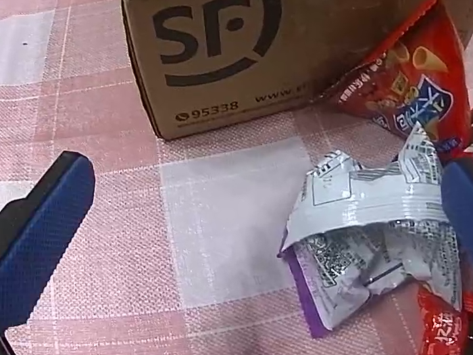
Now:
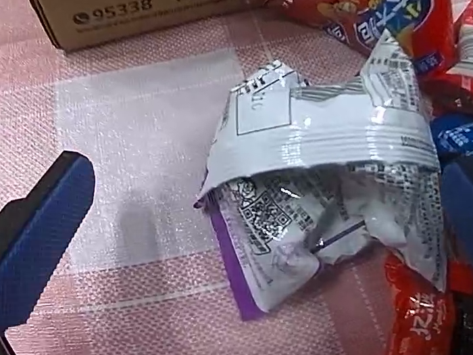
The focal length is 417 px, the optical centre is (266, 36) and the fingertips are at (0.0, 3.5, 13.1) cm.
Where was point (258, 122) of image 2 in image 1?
[328, 196]
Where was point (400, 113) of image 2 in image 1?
[425, 186]
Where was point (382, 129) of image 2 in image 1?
[413, 198]
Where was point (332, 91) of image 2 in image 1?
[378, 173]
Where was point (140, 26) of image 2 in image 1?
[227, 120]
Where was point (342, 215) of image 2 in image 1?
[386, 258]
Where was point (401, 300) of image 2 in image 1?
[428, 318]
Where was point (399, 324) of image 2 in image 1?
[426, 335]
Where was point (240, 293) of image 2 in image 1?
[311, 318]
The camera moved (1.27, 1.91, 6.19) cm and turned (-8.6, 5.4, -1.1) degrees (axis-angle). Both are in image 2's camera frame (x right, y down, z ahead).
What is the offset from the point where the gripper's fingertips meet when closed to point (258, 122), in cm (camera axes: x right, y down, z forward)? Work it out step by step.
Match in image 1: (328, 196)
Lens distortion: too large to triangulate
Estimated depth ≈ 13.4 cm
Right of the camera = (x − centre x) × depth ÷ focal length = (258 − 266) × 13.4 ÷ 417 = -0.3 cm
Down from the camera = (y − centre y) × depth ÷ focal length = (122 − 36) × 13.4 ÷ 417 = 2.8 cm
Offset = (right, down, depth) − fingertips = (-0.3, 2.8, 13.4) − (0.0, 3.5, 13.1) = (-0.3, -0.7, 0.3) cm
Would closing now pinch that exact spot? maybe
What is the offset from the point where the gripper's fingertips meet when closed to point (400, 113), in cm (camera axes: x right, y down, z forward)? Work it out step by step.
Match in image 1: (425, 186)
Lens distortion: too large to triangulate
Estimated depth ≈ 13.2 cm
Right of the camera ≈ 4.5 cm
Down from the camera ≈ 2.6 cm
Offset = (right, down, depth) − fingertips = (4.5, 2.6, 13.2) − (0.0, 3.5, 13.1) = (4.5, -0.9, 0.1) cm
Would closing now pinch that exact spot? maybe
